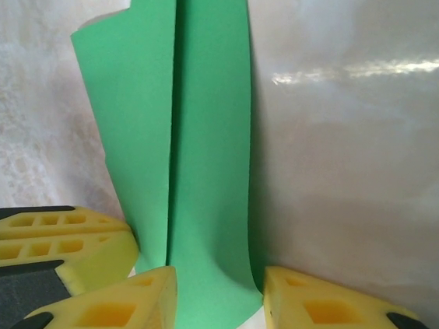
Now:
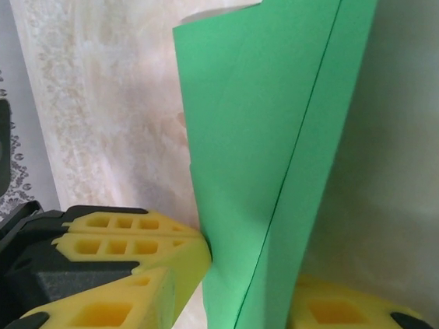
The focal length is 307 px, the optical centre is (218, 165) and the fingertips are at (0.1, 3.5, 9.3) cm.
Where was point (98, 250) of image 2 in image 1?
[19, 253]
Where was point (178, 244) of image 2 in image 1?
[104, 239]
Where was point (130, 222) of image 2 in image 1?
[56, 219]
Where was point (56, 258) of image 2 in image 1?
out of view
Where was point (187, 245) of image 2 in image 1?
[114, 239]
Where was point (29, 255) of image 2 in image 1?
out of view
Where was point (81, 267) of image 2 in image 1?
[0, 273]
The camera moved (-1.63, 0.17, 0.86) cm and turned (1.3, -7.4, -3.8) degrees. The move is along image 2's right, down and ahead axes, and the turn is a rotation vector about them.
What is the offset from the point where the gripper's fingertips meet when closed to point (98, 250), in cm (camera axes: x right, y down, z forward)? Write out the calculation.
In image 1: (19, 253)
Lens distortion: small
With the camera's turn undone = (19, 253) rotated by (-1.3, 7.4, 3.8) degrees = (65, 243)
Parallax in x = 65 - 98 = -33 px
Pixels from centre = 65 - 218 = -153 px
Depth = (focal length · move right - pixels from centre · move ahead) / parallax = (307 · (-1.63) - (-153) · 0.86) / (-33) = (-500.41 - (-131.58)) / (-33) = -368.83 / (-33) = 11.2 cm
Right of the camera = (x - centre x) · depth / focal length = (98 - 218) · 11.2 / 307 = -4.4 cm
Down from the camera = (y - centre y) · depth / focal length = (250 - 165) · 11.2 / 307 = 3.1 cm
Offset = (right, down, depth) - fingertips = (-4.4, 3.1, 11.2) - (0.1, 3.5, 9.3) = (-4.5, -0.4, 1.9) cm
Between the fingers? no
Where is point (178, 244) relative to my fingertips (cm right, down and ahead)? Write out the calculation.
In image 1: (104, 239)
Lens distortion: small
With the camera's turn undone = (104, 239) rotated by (-1.3, 7.4, 3.8) degrees = (142, 237)
Parallax in x = 142 - 178 = -36 px
Pixels from centre = 142 - 218 = -76 px
Depth = (focal length · move right - pixels from centre · move ahead) / parallax = (307 · (-1.63) - (-76) · 0.86) / (-36) = (-500.41 - (-65.36)) / (-36) = -435.05 / (-36) = 12.1 cm
Right of the camera = (x - centre x) · depth / focal length = (178 - 218) · 12.1 / 307 = -1.6 cm
Down from the camera = (y - centre y) · depth / focal length = (244 - 165) · 12.1 / 307 = 3.1 cm
Offset = (right, down, depth) - fingertips = (-1.6, 3.1, 12.1) - (0.1, 3.5, 9.3) = (-1.7, -0.4, 2.8) cm
Between the fingers? no
